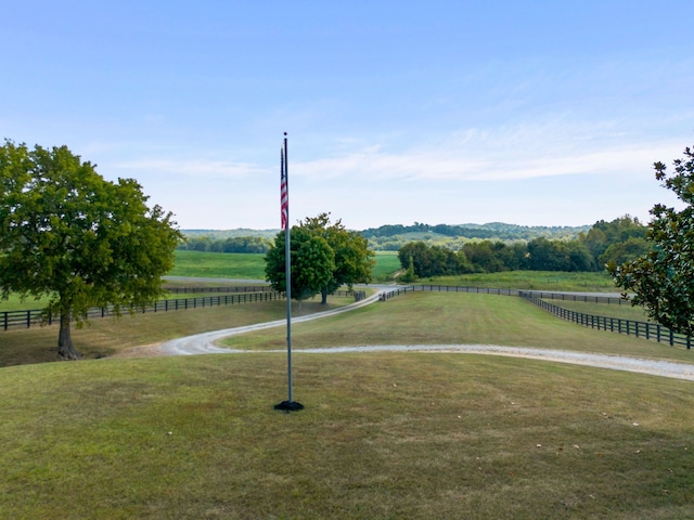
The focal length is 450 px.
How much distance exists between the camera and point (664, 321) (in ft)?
28.7

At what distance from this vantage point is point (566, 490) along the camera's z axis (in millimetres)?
6859

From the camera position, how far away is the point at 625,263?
9219 millimetres

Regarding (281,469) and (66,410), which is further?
(66,410)

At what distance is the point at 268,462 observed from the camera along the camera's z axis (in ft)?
25.0

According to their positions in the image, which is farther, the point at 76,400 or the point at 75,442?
the point at 76,400

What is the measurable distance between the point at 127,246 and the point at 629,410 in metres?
27.3

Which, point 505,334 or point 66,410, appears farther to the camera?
point 505,334

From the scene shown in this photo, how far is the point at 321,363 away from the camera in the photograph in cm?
1597

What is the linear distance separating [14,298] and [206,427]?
168 feet

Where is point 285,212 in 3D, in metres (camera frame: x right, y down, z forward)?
(-1.39, -1.07, 10.15)

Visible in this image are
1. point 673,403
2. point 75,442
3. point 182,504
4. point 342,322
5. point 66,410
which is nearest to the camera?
point 182,504

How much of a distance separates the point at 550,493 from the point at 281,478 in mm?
4128

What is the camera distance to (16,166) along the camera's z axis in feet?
82.0

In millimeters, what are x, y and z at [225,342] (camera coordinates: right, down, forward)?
(-8347, 5676, 30547)

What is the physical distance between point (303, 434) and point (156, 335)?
30860mm

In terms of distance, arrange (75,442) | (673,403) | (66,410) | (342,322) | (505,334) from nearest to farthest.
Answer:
(75,442)
(66,410)
(673,403)
(505,334)
(342,322)

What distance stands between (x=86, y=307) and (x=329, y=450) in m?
23.4

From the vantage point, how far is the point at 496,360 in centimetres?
1805

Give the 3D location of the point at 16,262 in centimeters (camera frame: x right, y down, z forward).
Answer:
(-1804, 15, 2439)

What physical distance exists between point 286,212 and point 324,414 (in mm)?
4629

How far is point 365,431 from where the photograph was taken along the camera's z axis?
907cm

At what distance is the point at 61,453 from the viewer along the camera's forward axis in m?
7.69
